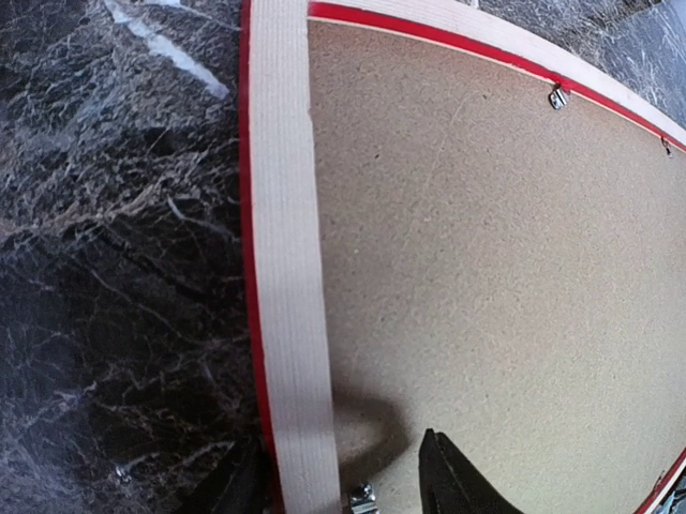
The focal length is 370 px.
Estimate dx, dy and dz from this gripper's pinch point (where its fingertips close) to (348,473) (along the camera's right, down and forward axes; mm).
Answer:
(2, 13, 9)

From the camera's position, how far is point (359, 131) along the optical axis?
10.6 centimetres

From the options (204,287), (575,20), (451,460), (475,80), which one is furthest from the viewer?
(575,20)

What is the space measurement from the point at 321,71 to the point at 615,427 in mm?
238

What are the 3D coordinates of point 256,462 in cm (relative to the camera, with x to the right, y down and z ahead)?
(-1.9, 5.0, 8.0)

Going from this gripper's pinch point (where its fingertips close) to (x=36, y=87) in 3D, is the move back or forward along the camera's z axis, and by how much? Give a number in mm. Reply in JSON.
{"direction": "back", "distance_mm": 18}

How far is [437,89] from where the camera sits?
11.7 centimetres

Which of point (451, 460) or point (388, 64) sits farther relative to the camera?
point (388, 64)

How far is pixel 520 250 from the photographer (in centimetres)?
12.7

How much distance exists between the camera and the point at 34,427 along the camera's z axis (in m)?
0.073

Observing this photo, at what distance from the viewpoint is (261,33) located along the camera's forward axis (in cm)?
9.1

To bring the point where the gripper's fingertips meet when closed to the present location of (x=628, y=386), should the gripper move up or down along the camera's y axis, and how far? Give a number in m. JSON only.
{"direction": "down", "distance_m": 0.022}

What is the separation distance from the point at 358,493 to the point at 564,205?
0.141 m

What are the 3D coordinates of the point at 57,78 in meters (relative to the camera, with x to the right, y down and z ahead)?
(-0.080, -0.052, 0.077)

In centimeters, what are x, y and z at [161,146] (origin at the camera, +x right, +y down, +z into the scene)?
(-4.6, -3.0, 8.9)

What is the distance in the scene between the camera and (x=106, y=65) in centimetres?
8.2

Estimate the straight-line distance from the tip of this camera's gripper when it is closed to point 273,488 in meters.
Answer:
0.021

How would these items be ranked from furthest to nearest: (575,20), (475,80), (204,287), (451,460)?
1. (575,20)
2. (475,80)
3. (204,287)
4. (451,460)

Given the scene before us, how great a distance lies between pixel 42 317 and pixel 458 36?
166mm

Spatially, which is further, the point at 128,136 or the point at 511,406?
the point at 511,406

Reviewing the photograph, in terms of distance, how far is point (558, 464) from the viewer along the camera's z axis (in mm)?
136

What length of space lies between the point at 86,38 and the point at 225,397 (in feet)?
0.376

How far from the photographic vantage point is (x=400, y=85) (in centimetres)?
11.2

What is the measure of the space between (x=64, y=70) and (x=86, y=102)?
15mm

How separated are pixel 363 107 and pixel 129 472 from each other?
13.0 cm

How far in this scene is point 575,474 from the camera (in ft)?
0.466

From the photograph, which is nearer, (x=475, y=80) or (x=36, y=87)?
(x=36, y=87)
